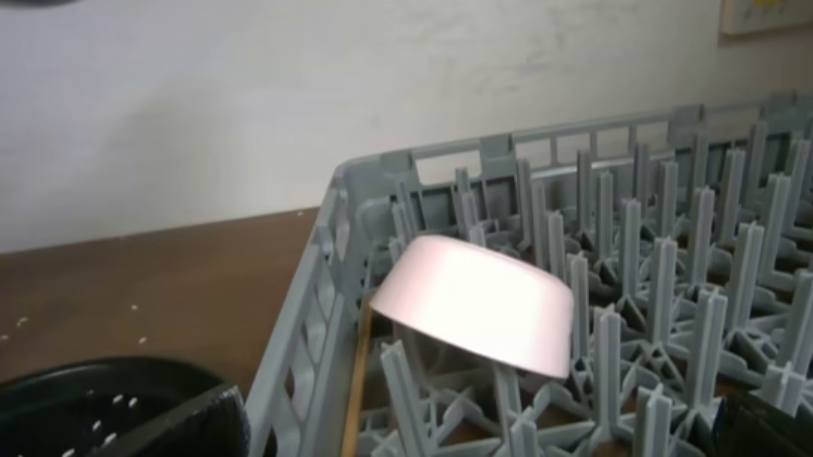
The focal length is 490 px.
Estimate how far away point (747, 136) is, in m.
0.46
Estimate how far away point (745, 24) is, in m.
0.56
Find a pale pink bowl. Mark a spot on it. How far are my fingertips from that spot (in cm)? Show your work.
Where the fingertips would meet: pixel (473, 412), depth ≈ 9.5 cm
Pale pink bowl: pixel (470, 296), depth ≈ 23.6 cm
Forward = object depth - fingertip depth = 23.6 - 9.5 = 14.1 cm
Right of the fingertips ≈ -0.2 cm
Down from the fingertips ≈ -0.5 cm
Distance = √(forward² + right² + down²) = √(14.1² + (-0.2)² + (-0.5)²) = 14.1 cm
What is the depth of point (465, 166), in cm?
45.9
